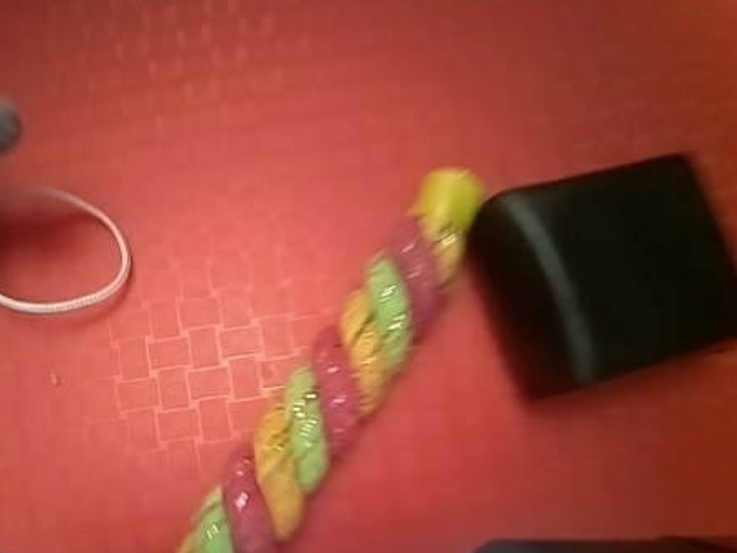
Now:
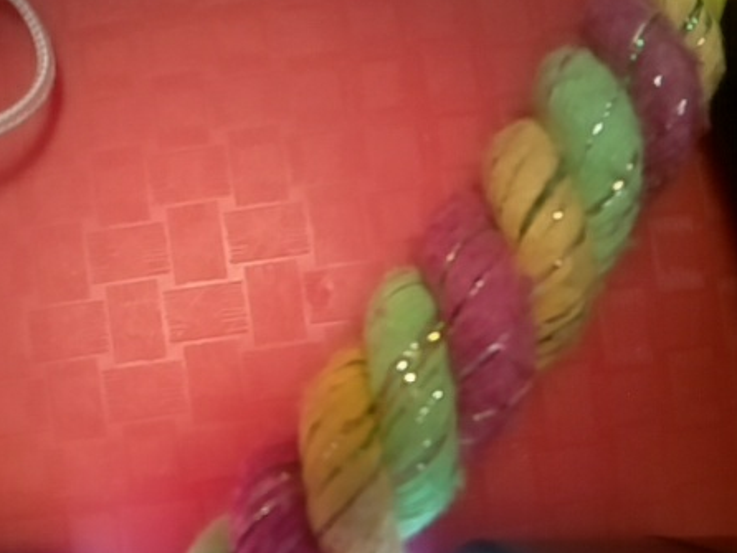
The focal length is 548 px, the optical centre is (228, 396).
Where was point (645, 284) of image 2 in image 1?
[440, 363]
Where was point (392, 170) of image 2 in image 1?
[303, 309]
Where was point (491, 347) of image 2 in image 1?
[336, 400]
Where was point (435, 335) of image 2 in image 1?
[311, 395]
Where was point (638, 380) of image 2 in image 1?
[438, 414]
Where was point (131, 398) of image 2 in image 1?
[171, 428]
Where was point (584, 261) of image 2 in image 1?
[381, 359]
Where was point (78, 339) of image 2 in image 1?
[144, 398]
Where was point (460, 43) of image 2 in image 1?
[339, 240]
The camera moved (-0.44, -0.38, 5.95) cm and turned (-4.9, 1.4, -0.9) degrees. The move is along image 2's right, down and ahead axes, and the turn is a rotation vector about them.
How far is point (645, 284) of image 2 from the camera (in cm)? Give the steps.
Match in image 1: (440, 363)
Lens distortion: too large to triangulate
Depth by eye ≈ 6.1 cm
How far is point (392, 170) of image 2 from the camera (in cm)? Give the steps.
Match in image 1: (303, 309)
Lens distortion: small
Corrected for the turn = (303, 309) rotated by (4.9, -1.4, 0.9) degrees = (292, 262)
Disparity in x = 292 − 392 = -100 px
Pixels from centre = 292 − 228 = 64 px
Depth = (focal length × move right − pixels from centre × move ahead) ÷ disparity = (548 × (-0.44) − 64 × 5.95) ÷ (-100) = (-241.12 − 380.8) ÷ (-100) = -621.92 ÷ (-100) = 6.2 cm
